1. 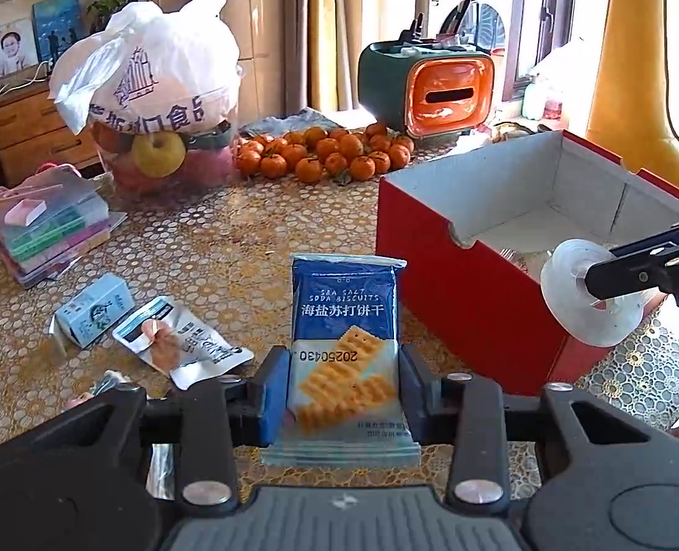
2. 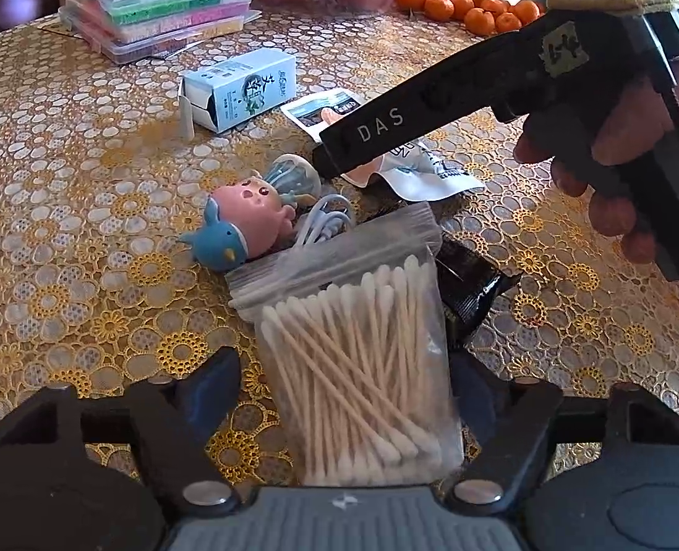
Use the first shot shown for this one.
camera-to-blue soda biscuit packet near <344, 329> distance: 16.0 cm
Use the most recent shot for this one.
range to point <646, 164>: 12.8 cm
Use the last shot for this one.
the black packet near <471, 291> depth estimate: 16.9 cm
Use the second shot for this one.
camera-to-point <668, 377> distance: 18.6 cm
